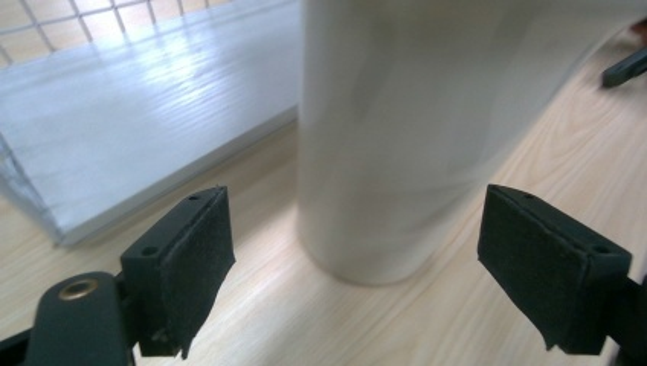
Q: Could you check which is nearer to the camera, the point at x=95, y=234 or the point at x=29, y=314?
A: The point at x=29, y=314
Q: Compute the depth of the point at x=435, y=186 in camera coordinates. I need it in mm.
A: 110 millimeters
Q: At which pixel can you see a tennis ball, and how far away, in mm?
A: I can't spot any tennis ball.
Q: Tell me the distance from the camera to the tumbler at x=412, y=138. I need it in mm.
A: 94 millimeters
Q: If you measured from the camera, how much farther would the point at x=218, y=28 be than the white board at x=138, y=107? I need it in mm.
A: 71 millimeters
